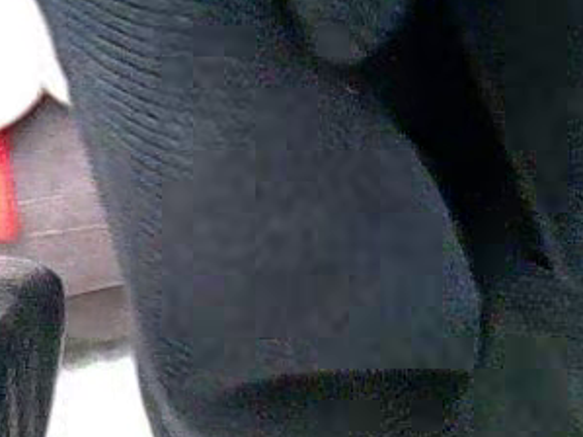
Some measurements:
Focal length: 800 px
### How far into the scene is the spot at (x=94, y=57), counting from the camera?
Approx. 7 cm

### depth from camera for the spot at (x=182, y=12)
Approx. 7 cm

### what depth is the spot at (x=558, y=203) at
Approx. 9 cm

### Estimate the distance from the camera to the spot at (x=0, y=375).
Approx. 7 cm

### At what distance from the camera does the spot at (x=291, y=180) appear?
Approx. 8 cm

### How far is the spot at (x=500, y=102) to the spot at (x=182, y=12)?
Approx. 4 cm

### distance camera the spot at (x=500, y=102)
Approx. 8 cm

